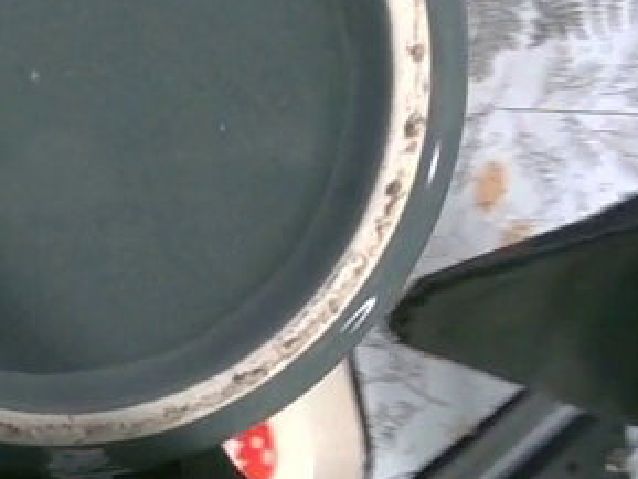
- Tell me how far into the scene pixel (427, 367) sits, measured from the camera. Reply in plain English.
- The depth of pixel (427, 367) is 44.3 cm.
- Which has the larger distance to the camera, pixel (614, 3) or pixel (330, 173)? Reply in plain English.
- Between pixel (614, 3) and pixel (330, 173), the greater distance from the camera belongs to pixel (614, 3).
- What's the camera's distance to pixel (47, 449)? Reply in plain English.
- The depth of pixel (47, 449) is 9.3 cm.
